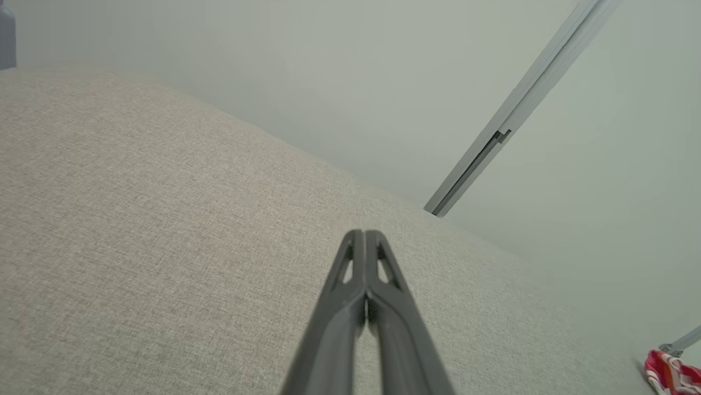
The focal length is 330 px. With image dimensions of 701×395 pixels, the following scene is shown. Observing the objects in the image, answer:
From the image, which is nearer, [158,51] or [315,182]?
[315,182]

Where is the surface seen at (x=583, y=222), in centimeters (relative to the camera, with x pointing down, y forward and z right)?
(6.4, 79.8, 60.3)

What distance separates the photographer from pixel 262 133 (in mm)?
459

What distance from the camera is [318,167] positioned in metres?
0.447

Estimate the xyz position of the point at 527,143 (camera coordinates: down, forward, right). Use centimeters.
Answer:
(-12.3, 72.0, 40.3)

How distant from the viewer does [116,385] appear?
0.155 meters

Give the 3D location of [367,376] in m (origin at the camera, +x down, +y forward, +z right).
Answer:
(0.122, 0.216, 0.011)

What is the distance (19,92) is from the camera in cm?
29.6

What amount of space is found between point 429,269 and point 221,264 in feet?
0.698

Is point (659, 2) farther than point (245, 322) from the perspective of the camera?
Yes

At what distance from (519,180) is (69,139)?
801 mm

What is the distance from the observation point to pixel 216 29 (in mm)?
641

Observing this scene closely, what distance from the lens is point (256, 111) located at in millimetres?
715

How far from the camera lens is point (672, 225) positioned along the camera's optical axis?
2.526 ft

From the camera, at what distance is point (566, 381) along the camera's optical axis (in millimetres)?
304

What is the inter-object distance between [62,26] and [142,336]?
0.768 m

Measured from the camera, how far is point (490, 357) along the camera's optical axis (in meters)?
0.280

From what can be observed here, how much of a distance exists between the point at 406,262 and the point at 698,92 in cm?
78.9

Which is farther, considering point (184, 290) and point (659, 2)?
point (659, 2)

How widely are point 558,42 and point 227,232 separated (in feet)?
2.272

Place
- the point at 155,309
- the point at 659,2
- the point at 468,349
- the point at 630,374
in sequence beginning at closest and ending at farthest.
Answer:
the point at 155,309, the point at 468,349, the point at 630,374, the point at 659,2

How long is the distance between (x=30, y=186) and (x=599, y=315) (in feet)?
2.310

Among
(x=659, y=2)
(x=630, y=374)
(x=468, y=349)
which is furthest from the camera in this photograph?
(x=659, y=2)
